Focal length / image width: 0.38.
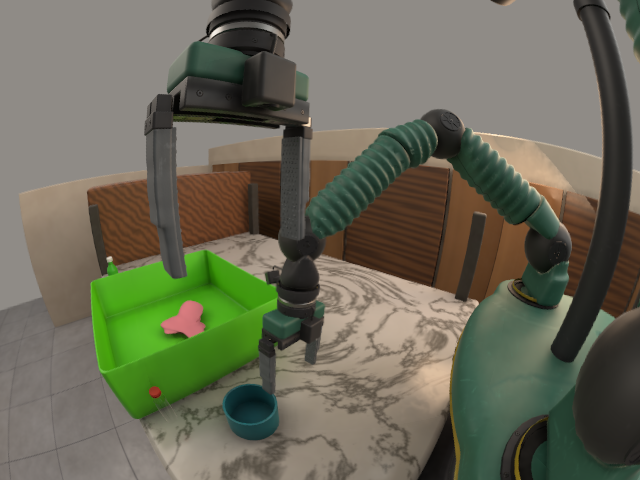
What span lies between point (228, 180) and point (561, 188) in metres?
1.787

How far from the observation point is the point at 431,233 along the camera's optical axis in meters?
1.166

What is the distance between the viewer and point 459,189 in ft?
3.360

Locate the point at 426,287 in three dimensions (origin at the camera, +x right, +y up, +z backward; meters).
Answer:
(0.420, -0.187, -0.881)

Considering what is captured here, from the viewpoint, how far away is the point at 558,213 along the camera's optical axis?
0.715m

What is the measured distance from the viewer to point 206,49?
0.104m

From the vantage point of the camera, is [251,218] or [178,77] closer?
[178,77]

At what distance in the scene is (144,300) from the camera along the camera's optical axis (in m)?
0.646

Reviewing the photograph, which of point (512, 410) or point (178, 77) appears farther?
point (512, 410)

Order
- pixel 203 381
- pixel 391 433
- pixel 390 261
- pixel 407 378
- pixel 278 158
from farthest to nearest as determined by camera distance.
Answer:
pixel 278 158, pixel 390 261, pixel 407 378, pixel 203 381, pixel 391 433

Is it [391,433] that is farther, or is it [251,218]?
[251,218]

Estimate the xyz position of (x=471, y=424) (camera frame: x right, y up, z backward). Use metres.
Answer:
(0.148, -0.180, -0.154)

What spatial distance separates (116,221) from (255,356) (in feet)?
3.242

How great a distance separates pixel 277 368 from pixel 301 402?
0.110 m

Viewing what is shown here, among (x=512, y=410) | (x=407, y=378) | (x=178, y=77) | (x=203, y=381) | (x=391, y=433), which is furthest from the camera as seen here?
(x=407, y=378)

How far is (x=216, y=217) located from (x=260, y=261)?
488 mm

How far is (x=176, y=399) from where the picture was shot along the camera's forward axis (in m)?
0.349

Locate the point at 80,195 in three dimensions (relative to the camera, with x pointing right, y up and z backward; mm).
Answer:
(-2197, 408, -1418)

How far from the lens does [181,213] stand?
3.835 feet

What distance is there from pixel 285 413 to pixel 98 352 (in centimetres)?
37.2

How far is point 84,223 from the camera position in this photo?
1.499 m

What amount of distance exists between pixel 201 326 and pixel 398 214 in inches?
42.63

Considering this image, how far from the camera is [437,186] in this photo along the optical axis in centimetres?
109.4
